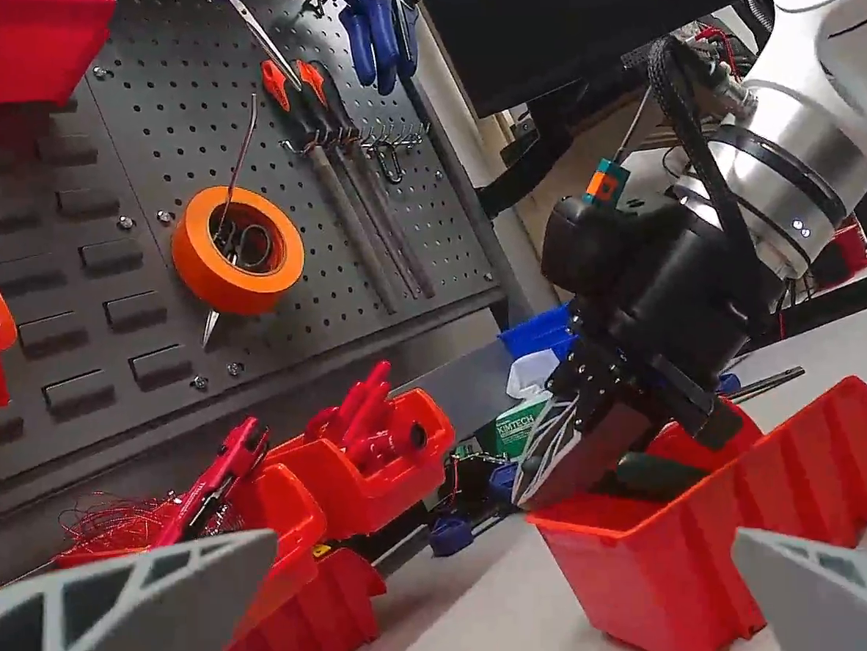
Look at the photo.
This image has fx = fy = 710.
(1) Planning a pinch grasp on the orange tape roll near (226, 287): how wide is it? In centimeters, please. Round it. Number only.
Solution: 11
